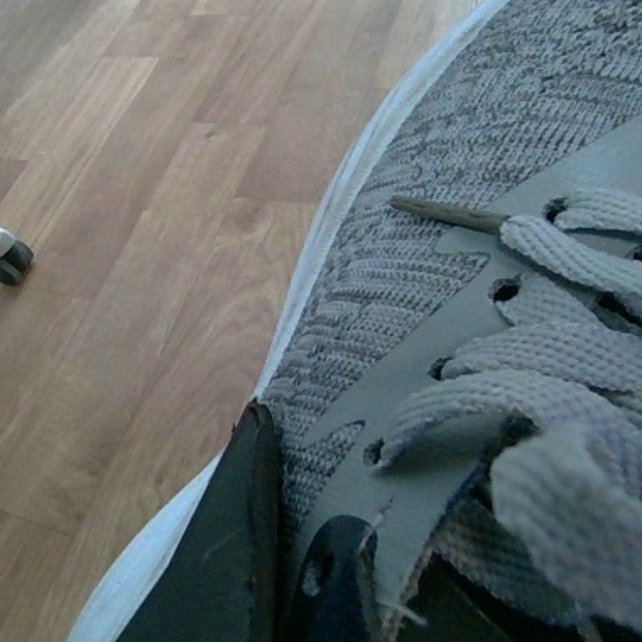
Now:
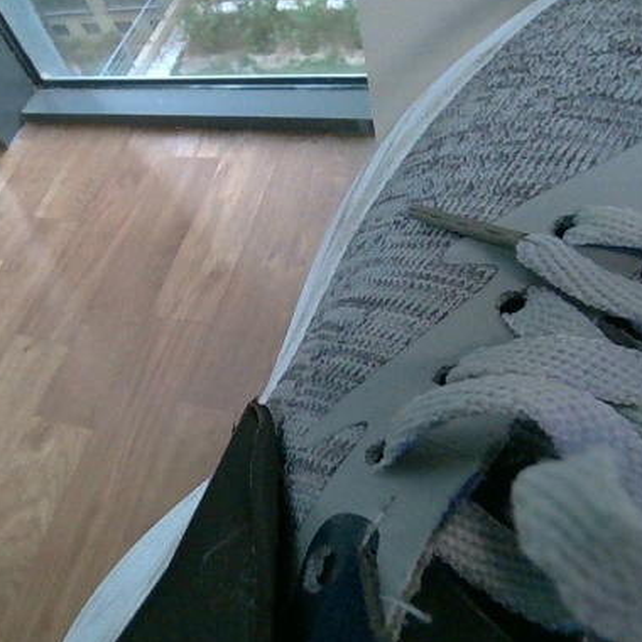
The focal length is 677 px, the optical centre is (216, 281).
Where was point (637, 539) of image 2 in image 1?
on the gripper
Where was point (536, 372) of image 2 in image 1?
on the gripper
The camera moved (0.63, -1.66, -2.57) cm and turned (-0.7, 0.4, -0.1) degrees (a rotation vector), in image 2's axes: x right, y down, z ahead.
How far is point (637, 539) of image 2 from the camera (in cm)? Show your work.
In image 1: it moves with the camera, so can't triangulate
Estimated depth ≈ 5.0 cm
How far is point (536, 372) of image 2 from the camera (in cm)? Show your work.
In image 1: it moves with the camera, so can't triangulate
Estimated depth ≈ 6.9 cm
